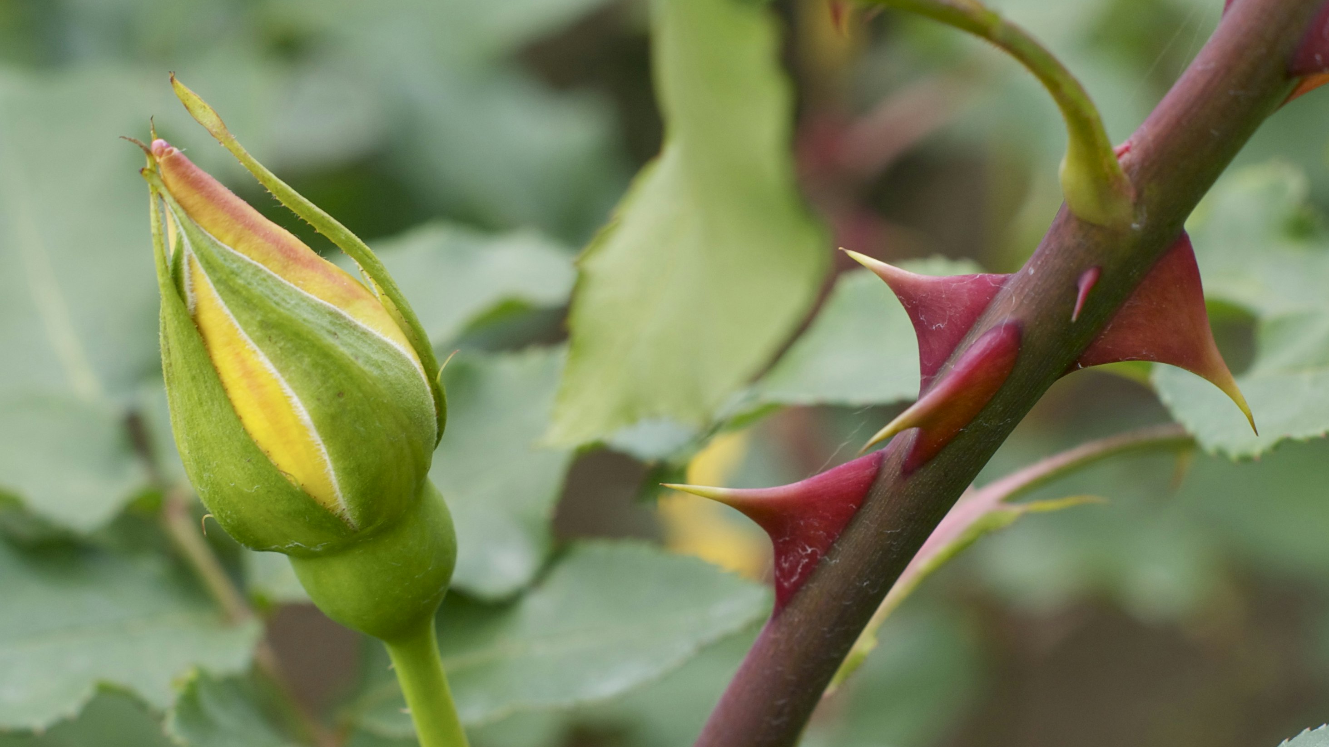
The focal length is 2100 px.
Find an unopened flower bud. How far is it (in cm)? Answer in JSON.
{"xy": [284, 377], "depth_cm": 11.5}
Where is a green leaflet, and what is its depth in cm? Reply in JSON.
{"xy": [580, 635], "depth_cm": 16.9}
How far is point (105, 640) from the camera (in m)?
0.17
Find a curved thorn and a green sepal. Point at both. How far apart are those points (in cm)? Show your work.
Curved thorn: at (800, 516), depth ≈ 12.9 cm
Green sepal: at (230, 440), depth ≈ 11.7 cm
Gap in the image plane ≈ 3.3 cm
Depth gap = 12.9 - 11.7 = 1.2 cm
Total distance = √(gap in the image plane² + depth gap²) = √(3.3² + 1.2²) = 3.5 cm
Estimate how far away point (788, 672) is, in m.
0.13
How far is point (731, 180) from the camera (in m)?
0.13
